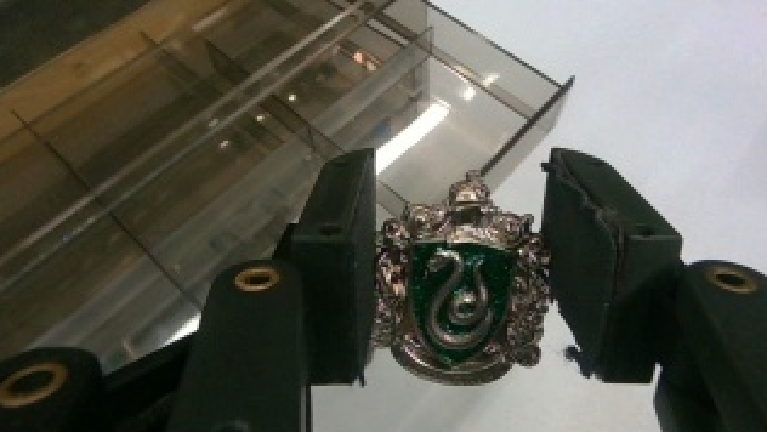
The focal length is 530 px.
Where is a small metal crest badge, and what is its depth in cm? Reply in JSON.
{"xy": [459, 253], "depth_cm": 8.3}
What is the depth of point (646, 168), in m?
0.29
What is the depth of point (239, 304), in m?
0.06
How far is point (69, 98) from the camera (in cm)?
26.2
